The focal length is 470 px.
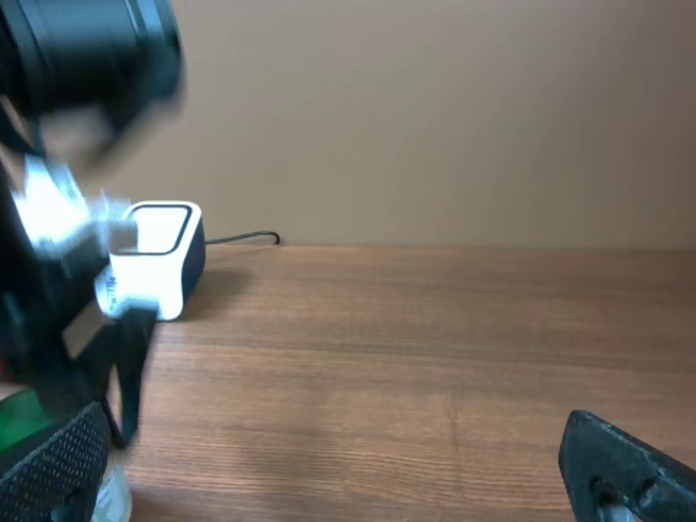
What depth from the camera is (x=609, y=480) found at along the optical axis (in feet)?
0.263

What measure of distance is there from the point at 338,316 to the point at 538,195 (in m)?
0.310

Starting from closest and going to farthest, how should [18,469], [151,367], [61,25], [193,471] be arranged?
[18,469] → [61,25] → [193,471] → [151,367]

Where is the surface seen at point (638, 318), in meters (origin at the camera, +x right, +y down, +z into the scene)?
(0.292, 0.058, 0.478)

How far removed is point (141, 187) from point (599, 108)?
0.578m

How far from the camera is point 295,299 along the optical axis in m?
0.515

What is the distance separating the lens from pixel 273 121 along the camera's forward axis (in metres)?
0.572

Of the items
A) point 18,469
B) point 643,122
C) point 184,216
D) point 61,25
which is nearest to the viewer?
point 18,469

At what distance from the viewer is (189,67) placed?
0.548 meters

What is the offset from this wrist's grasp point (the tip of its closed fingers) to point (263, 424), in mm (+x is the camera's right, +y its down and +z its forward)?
(-60, 87, 253)

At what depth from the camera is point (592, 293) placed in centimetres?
52.3

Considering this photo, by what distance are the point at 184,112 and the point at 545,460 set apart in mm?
526

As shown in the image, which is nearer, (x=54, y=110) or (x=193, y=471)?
(x=54, y=110)

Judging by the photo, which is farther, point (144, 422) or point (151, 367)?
point (151, 367)

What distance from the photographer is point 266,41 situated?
0.532 meters

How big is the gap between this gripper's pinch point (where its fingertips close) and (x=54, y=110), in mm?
140

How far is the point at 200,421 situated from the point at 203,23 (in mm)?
431

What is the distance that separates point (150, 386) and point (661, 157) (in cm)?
61.6

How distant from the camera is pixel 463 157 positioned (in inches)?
22.91

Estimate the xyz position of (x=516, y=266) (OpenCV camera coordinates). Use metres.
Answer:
(0.207, 0.006, 0.583)

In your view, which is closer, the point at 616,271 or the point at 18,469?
the point at 18,469

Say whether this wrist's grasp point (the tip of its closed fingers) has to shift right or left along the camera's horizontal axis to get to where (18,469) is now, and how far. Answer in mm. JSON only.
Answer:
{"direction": "left", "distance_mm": 46}

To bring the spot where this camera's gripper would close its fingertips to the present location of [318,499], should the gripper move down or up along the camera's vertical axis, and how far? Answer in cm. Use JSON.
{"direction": "down", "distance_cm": 11.4}

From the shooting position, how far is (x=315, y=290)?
1.745ft

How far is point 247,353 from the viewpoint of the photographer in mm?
428

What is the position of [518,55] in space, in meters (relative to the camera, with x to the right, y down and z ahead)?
(0.190, -0.229, 0.527)

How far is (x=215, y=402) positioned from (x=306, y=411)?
0.241 ft
